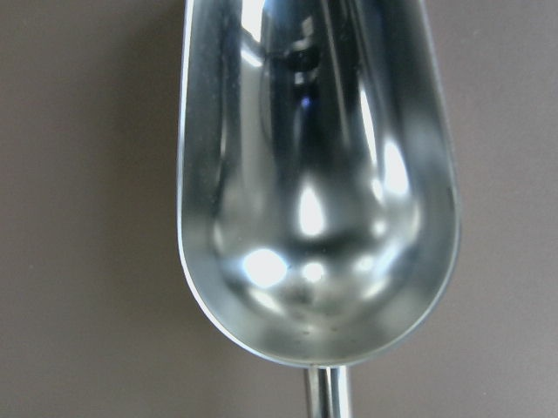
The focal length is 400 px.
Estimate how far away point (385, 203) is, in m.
0.14
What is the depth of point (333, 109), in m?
0.13
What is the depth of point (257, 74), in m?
0.13
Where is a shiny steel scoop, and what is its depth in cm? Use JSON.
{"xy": [318, 221], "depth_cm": 13.4}
